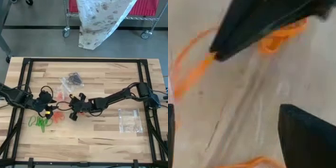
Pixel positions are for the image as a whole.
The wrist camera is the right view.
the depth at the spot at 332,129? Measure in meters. about 0.085m
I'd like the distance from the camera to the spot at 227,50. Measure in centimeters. about 19.8cm
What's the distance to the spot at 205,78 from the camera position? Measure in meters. about 0.240m
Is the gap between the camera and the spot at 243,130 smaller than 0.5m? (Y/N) Y
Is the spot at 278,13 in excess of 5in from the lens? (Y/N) Y
